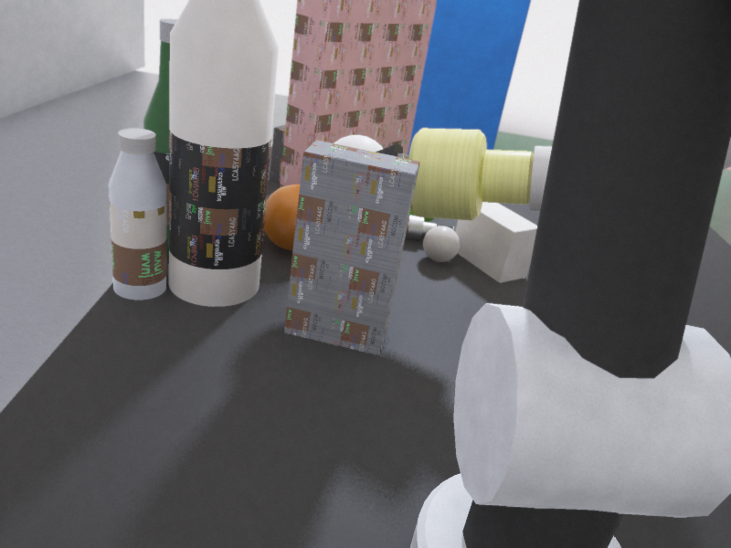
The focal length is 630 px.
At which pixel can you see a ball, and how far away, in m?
[440,244], 0.721 m

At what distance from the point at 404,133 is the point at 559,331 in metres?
0.687

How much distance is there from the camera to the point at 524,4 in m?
1.676

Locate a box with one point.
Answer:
(348, 245)

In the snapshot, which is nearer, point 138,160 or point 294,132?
point 138,160

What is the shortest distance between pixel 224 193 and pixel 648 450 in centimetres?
39.1

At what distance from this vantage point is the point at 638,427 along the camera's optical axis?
0.868ft

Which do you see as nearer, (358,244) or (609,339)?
(609,339)

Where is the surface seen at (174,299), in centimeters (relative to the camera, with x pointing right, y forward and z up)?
(-18.0, 59.2, -2.4)

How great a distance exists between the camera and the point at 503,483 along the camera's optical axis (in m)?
0.267

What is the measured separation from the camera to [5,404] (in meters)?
1.672

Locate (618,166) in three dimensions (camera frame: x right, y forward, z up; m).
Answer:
(0.103, 0.257, 0.044)

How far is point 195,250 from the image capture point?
22.18 inches

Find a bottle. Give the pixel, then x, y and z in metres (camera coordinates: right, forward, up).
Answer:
(138,217), at (-0.196, 0.543, 0.049)

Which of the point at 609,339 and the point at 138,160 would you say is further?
the point at 138,160

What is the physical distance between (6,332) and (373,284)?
70.77 inches

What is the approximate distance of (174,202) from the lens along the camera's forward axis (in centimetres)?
55.6

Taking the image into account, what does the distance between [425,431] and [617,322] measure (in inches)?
9.72

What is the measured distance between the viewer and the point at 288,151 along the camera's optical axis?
819 millimetres

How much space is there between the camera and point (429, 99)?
1.739 metres
